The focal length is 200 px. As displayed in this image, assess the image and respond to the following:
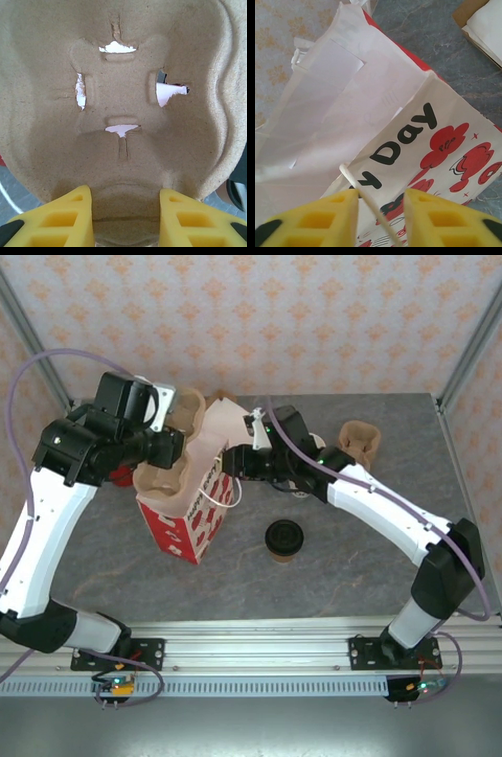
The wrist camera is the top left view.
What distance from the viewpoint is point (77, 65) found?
0.105 m

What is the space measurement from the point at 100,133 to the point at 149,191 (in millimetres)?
43

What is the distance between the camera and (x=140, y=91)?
0.113 m

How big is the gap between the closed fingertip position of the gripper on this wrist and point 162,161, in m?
0.024

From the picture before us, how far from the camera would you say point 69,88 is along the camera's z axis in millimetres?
106

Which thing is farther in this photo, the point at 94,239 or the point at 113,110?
the point at 113,110

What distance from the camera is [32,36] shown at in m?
0.086

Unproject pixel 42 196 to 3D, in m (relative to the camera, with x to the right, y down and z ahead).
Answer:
(-0.035, 0.031, 0.086)

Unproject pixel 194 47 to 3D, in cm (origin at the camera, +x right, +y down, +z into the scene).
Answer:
(3.1, -3.3, 8.8)

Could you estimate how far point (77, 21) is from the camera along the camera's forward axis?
0.092 meters

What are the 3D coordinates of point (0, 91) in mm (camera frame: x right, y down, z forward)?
(-49, -13, 80)

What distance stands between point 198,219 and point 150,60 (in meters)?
0.079

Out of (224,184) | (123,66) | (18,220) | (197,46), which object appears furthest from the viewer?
(224,184)

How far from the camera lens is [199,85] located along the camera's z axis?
0.277 ft

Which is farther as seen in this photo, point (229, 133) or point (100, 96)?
point (100, 96)

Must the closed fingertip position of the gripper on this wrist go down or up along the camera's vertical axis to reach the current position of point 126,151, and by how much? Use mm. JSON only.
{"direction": "up", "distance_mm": 21}

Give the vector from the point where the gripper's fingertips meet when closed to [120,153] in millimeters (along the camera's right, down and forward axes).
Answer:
(-3, -20, 7)

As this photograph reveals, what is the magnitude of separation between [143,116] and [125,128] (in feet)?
0.040

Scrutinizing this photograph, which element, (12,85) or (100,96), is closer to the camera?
(12,85)

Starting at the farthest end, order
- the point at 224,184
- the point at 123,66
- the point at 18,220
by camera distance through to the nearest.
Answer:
the point at 224,184, the point at 123,66, the point at 18,220

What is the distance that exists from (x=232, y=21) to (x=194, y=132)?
46mm

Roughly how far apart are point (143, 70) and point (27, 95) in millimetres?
60

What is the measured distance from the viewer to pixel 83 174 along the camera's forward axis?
93 millimetres

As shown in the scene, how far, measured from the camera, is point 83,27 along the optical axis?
9.6cm

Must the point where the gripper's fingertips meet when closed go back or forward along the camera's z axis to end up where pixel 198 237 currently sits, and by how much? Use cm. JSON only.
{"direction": "back", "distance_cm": 3.6}

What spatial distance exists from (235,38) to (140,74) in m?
0.049

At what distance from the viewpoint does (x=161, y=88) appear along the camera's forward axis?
11.2 cm
